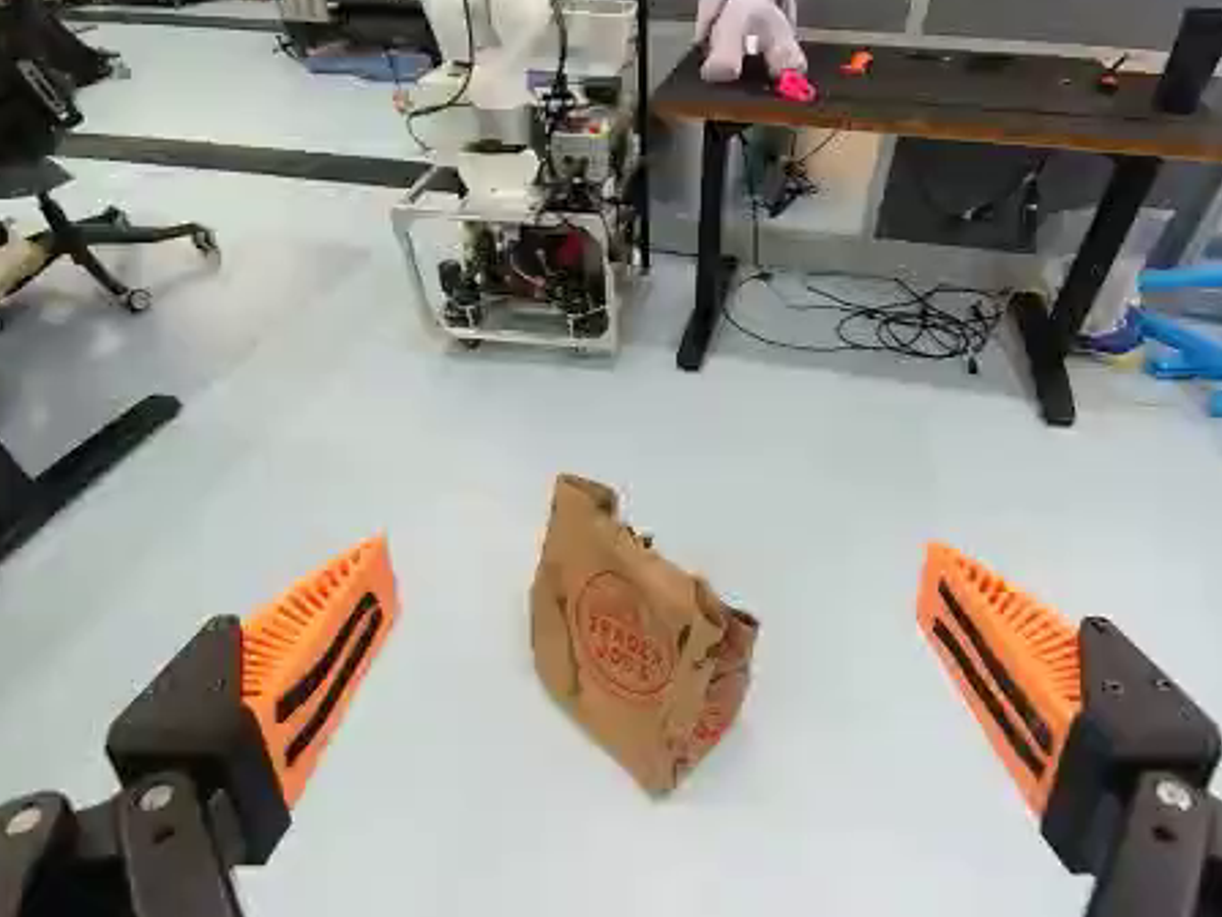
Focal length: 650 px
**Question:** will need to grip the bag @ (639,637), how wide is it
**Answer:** Maybe 344 mm.

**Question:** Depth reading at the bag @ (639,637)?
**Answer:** The camera is 853 mm from the bag @ (639,637).

